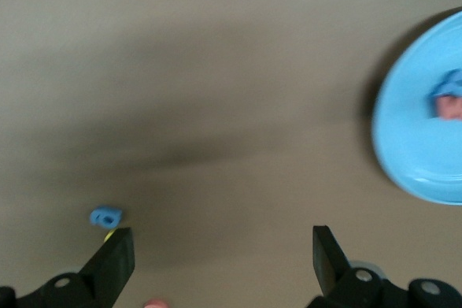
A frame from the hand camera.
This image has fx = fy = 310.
Decreasing the gripper's distance from the red letter at pixel (x=456, y=99) requires a lateral move to the right.
best vertical move in the frame to get closer to the blue plate at pixel (x=415, y=143): up
Side of the blue plate at pixel (x=415, y=143) the gripper is on (as seen in the image): left
